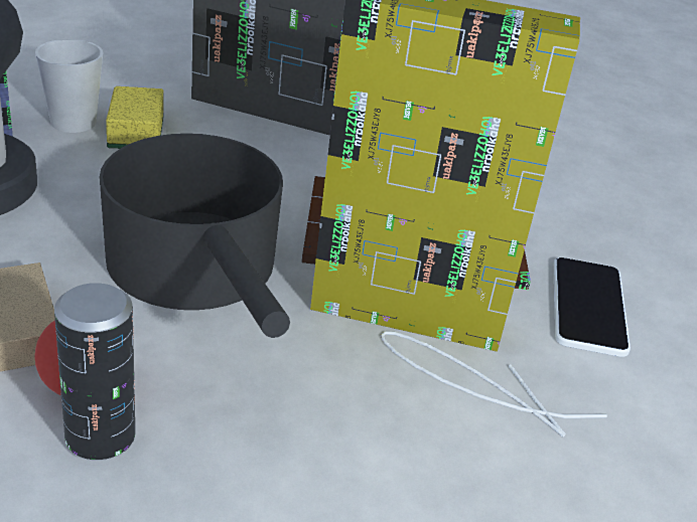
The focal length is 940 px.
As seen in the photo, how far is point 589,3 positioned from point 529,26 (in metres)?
1.090

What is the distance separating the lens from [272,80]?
1167mm

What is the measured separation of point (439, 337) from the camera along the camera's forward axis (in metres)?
0.874

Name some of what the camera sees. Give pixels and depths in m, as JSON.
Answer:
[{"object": "phone", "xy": [589, 307], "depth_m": 0.929}, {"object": "can", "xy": [96, 370], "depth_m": 0.654}]

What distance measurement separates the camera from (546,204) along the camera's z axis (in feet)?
3.610

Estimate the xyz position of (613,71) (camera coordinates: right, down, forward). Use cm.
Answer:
(40.9, -29.2, 145.6)

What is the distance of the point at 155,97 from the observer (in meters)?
1.133

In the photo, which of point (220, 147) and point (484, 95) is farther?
point (220, 147)

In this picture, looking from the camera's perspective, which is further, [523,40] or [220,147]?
[220,147]

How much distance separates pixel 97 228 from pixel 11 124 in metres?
0.219

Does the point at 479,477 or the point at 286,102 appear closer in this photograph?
the point at 479,477

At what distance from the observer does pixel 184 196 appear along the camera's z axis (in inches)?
38.76

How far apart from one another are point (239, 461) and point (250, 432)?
0.031m

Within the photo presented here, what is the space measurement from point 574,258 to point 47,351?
559 millimetres

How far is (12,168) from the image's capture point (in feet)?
3.180

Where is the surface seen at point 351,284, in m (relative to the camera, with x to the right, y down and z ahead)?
(0.002, 0.021, 0.862)

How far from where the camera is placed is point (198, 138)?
37.36 inches

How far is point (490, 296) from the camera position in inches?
32.95
